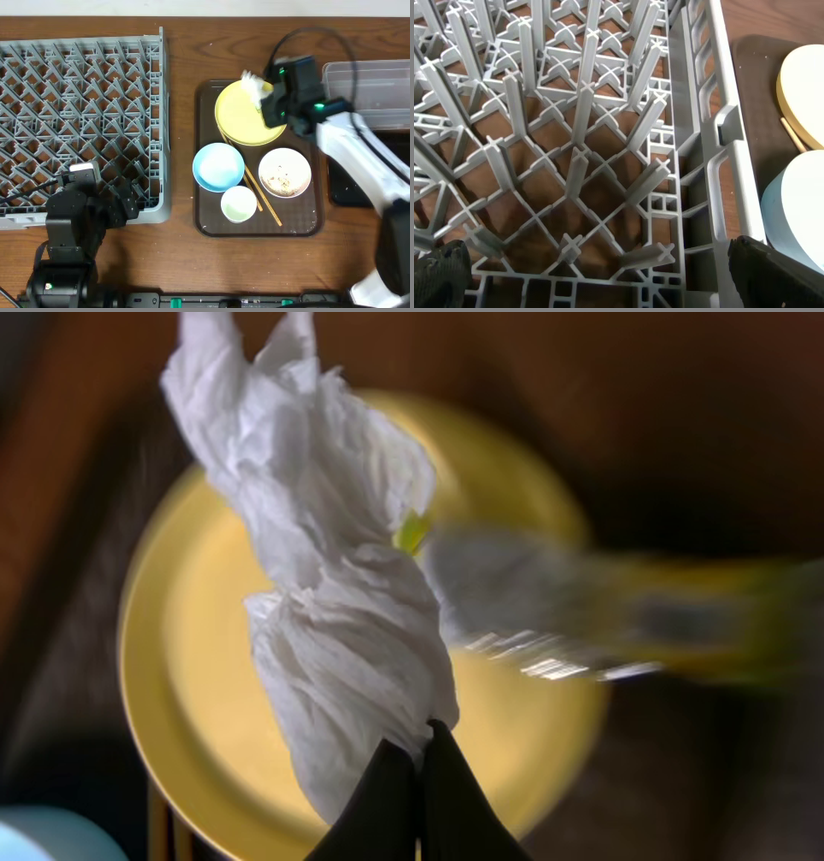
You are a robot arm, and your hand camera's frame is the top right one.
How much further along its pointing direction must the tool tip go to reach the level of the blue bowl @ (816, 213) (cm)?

15.9 centimetres.

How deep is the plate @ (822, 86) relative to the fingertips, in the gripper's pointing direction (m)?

0.292 metres.

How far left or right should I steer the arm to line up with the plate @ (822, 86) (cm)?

29.5 centimetres right.

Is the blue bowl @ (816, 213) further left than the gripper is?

No.

